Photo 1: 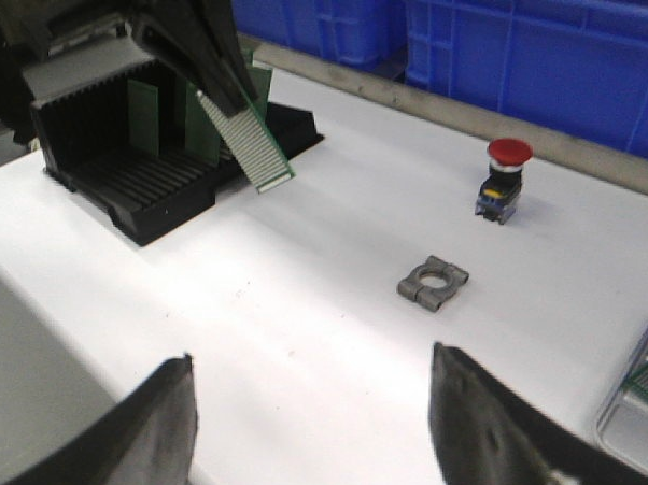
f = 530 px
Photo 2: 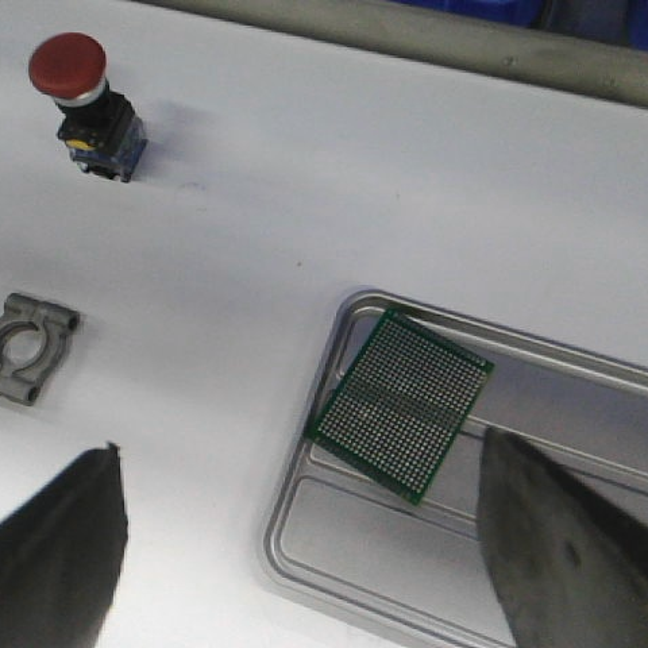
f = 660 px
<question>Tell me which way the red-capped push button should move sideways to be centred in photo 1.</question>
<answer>left</answer>
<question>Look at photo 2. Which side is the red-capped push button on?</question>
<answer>left</answer>
